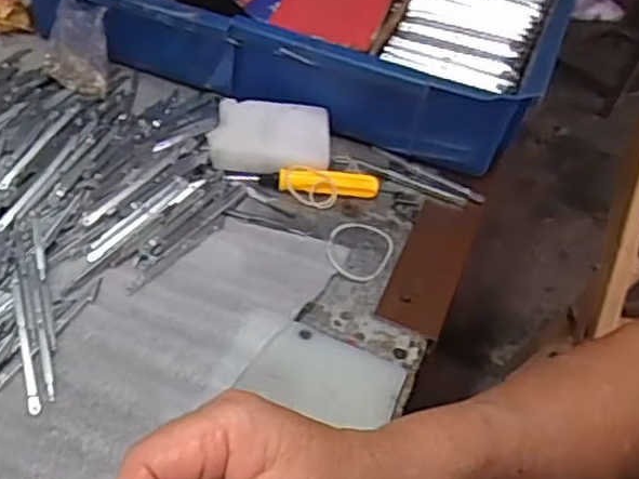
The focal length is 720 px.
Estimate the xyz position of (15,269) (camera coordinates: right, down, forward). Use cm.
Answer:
(-17.7, 1.8, 40.2)

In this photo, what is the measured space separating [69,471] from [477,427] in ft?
0.614

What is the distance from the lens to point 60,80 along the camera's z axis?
1.768ft

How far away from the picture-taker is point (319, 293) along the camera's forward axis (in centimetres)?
43.8

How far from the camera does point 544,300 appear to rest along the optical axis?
4.282 feet

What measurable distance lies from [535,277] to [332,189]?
90.5 cm

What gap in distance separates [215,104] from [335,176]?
0.124m

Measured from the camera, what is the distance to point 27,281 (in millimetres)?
396

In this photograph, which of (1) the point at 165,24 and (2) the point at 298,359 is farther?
(1) the point at 165,24

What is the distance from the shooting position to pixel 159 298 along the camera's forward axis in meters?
0.416

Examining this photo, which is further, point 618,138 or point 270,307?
point 618,138

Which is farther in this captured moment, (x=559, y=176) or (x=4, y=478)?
(x=559, y=176)

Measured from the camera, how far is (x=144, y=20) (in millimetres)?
529

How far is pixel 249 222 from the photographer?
0.477m

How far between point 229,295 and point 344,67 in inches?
7.29

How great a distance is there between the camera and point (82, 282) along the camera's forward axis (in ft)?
1.356

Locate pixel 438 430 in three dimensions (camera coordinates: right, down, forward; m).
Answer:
(0.046, 0.076, 0.299)

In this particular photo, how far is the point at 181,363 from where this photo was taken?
38.3cm

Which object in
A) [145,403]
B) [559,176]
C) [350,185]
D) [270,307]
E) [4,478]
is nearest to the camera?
[4,478]

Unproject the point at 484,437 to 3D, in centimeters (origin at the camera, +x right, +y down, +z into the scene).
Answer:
(6.5, 7.9, 30.4)

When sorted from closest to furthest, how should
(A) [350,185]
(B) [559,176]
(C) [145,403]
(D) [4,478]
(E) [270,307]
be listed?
(D) [4,478]
(C) [145,403]
(E) [270,307]
(A) [350,185]
(B) [559,176]

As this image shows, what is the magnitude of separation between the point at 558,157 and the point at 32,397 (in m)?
1.386

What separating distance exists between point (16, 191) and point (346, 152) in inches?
9.31
